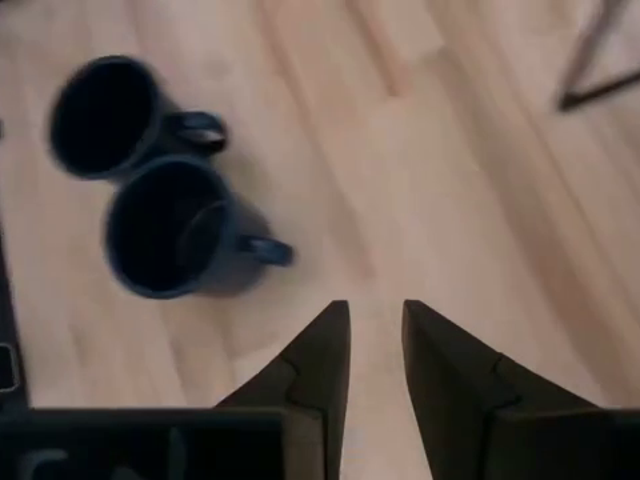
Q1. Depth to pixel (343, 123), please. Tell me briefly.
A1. Around 375 millimetres.

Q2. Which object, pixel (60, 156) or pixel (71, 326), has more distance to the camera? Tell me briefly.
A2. Pixel (71, 326) is further away.

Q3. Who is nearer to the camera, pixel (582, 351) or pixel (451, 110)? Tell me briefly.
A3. Pixel (582, 351), it seems.

